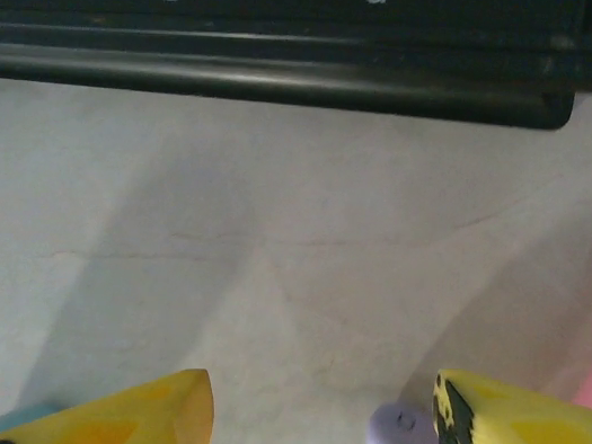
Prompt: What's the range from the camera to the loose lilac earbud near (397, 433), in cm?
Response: Close to 10.5 centimeters.

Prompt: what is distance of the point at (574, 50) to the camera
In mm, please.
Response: About 63 millimeters.

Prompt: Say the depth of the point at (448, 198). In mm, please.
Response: Roughly 109 millimeters from the viewpoint.

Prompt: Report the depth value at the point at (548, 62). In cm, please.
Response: Maybe 6.5 centimeters.

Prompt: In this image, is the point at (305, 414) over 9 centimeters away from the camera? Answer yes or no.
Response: Yes.

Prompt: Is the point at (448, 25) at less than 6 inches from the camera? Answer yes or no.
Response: Yes.

